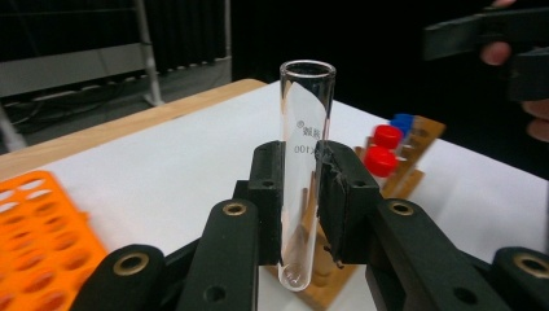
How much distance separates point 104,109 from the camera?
171.7 cm

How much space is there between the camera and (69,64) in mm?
1409

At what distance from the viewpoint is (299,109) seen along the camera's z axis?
0.07 m

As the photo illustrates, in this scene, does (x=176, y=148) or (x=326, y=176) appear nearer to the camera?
(x=326, y=176)

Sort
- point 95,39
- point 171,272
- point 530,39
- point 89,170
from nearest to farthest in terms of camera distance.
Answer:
point 171,272 < point 530,39 < point 89,170 < point 95,39

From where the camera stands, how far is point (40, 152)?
15.76 inches

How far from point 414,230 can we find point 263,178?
4.0 centimetres

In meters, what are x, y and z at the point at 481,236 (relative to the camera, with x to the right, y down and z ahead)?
(0.230, 0.090, 0.308)

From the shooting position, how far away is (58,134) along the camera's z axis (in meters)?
1.47

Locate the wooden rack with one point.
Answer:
[413, 170]

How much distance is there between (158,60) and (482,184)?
2.26m

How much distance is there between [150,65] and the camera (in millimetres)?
1651

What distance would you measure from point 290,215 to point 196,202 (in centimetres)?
25.1

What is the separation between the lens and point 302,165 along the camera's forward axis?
79 mm

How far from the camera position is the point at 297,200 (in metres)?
0.09

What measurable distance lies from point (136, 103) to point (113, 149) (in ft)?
5.32

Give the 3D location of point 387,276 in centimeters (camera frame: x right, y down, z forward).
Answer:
(2.8, 3.0, 6.9)

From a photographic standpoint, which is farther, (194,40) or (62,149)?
(194,40)
